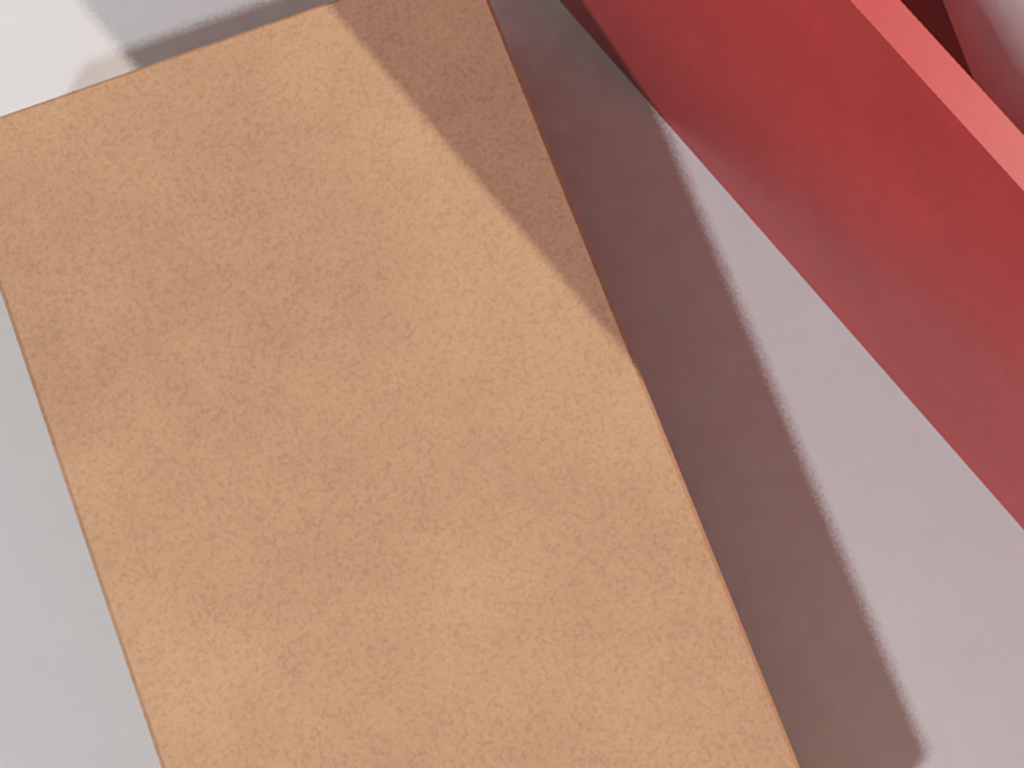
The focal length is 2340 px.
Question: Looking at this photo, what's the depth of the spot at x=347, y=189?
A. 830 mm
B. 437 mm
C. 230 mm
D. 1578 mm
Answer: B. 437 mm

Question: Tell me the distance from the viewpoint to the spot at x=72, y=494.
A. 237 mm
B. 753 mm
C. 422 mm
Answer: C. 422 mm

Question: How far away from the viewer does the spot at x=246, y=109 sit?
A. 441 mm
B. 933 mm
Answer: A. 441 mm

Question: I'd like the distance from the camera to the spot at x=567, y=285.
A. 910 mm
B. 1914 mm
C. 432 mm
Answer: C. 432 mm

